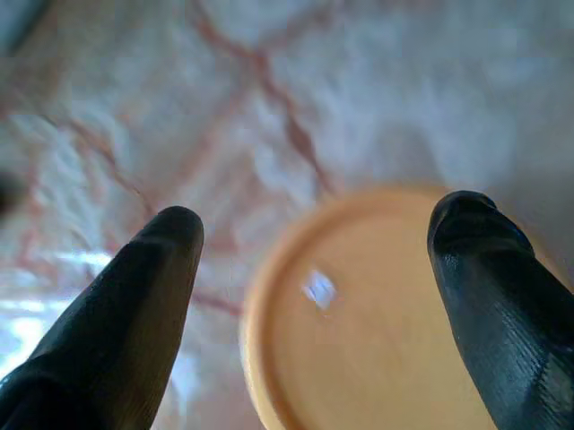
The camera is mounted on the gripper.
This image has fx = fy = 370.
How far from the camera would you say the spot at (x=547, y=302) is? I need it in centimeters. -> 6.0 cm from the camera.
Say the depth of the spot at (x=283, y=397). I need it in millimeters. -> The spot at (x=283, y=397) sits about 149 mm away.
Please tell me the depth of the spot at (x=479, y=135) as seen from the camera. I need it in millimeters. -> Maybe 184 mm.
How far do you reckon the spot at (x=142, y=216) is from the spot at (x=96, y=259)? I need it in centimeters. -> That's roughly 6.4 cm.
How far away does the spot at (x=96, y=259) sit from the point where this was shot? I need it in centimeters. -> The depth is 31.5 cm.
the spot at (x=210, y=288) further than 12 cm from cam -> Yes.
